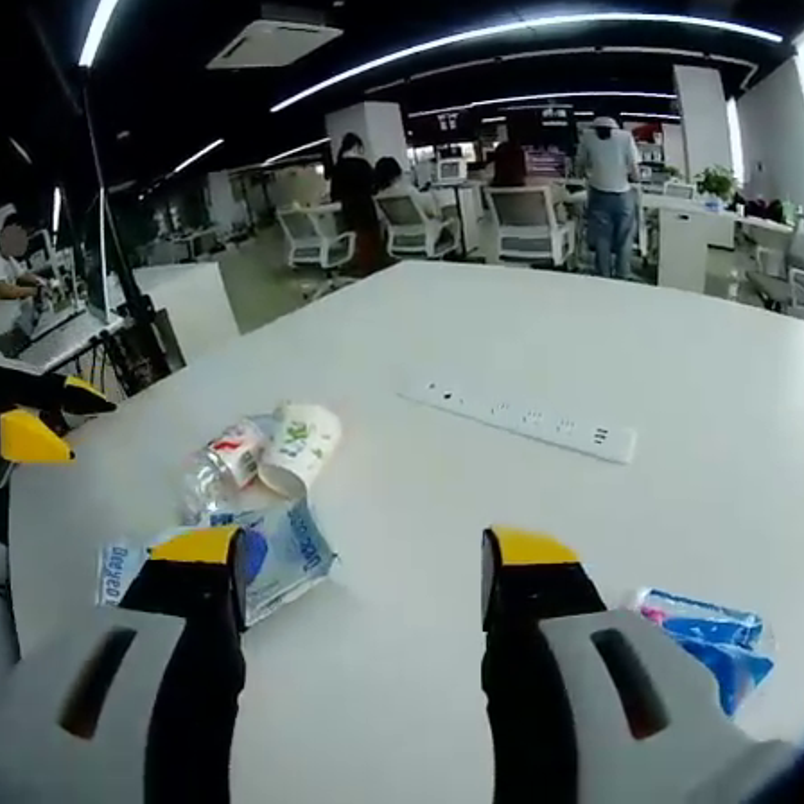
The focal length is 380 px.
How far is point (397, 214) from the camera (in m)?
2.76
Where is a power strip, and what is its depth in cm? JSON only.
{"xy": [600, 440], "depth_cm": 32.7}
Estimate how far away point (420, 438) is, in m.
0.40
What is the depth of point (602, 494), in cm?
27.1
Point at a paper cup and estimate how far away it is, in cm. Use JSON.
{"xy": [305, 436], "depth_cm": 35.9}
